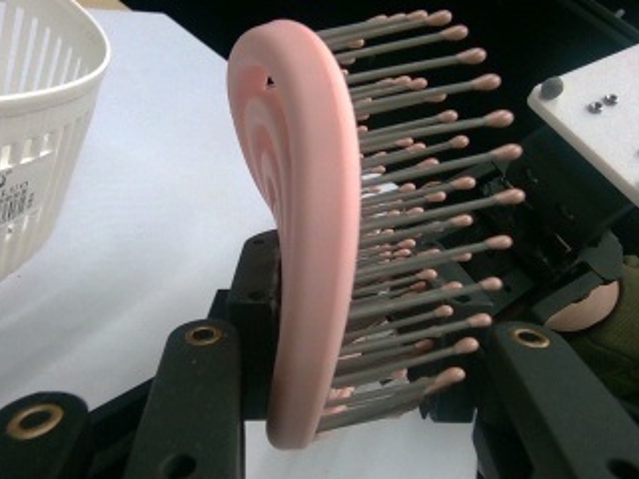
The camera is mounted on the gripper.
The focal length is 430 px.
Looking through the camera, the point at <336, 296> is about fifty-nine millimetres away.
Looking through the camera, the point at <604, 176> is about one hundred fifty millimetres away.
Looking through the camera, the point at <302, 414> is about sixty-nine millimetres away.
Looking through the camera, the point at <566, 154> is about one hundred fifty-six millimetres away.
